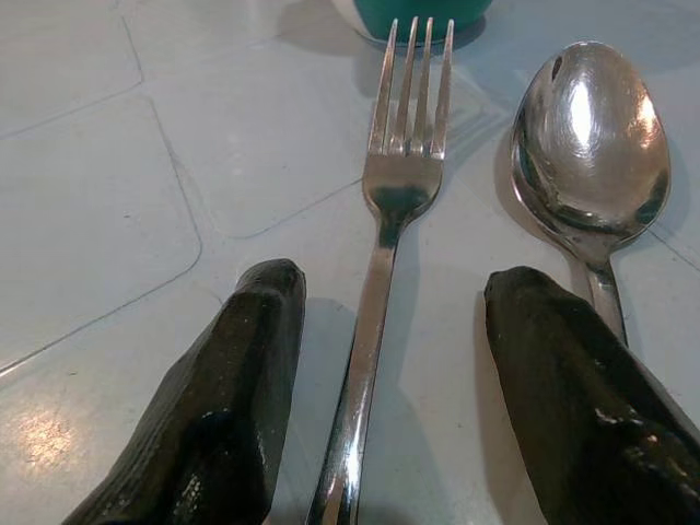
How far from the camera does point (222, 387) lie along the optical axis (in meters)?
0.06

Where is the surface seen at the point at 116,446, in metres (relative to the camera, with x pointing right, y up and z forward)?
(-0.046, -0.038, 0.089)

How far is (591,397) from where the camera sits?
2.40 inches

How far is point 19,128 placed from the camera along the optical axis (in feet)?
0.53

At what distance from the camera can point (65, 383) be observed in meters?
0.10

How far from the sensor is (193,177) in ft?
0.45

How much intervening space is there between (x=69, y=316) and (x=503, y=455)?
10.4 centimetres

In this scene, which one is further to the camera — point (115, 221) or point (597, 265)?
point (115, 221)

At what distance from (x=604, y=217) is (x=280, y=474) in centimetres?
9.5

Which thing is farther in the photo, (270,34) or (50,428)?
(270,34)

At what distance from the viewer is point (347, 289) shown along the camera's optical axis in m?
0.11

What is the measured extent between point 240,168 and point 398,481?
0.10 meters

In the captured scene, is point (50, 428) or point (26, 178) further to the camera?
point (26, 178)

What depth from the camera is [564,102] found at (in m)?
0.12

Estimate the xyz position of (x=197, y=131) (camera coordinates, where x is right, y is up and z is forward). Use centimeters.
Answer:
(-5.1, 4.3, 15.3)

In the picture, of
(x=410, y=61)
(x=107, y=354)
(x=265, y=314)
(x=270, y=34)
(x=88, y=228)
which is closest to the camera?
(x=265, y=314)

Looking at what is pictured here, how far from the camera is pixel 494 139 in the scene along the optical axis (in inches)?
5.46

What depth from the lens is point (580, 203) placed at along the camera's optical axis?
11.0cm

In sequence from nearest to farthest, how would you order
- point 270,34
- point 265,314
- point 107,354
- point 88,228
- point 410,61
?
point 265,314 < point 107,354 < point 88,228 < point 410,61 < point 270,34

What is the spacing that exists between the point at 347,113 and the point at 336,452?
0.11 meters

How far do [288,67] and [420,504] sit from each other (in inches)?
6.19

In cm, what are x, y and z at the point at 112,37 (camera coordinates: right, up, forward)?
(-10.6, 9.9, 20.2)

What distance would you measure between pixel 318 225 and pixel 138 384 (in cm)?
5.8
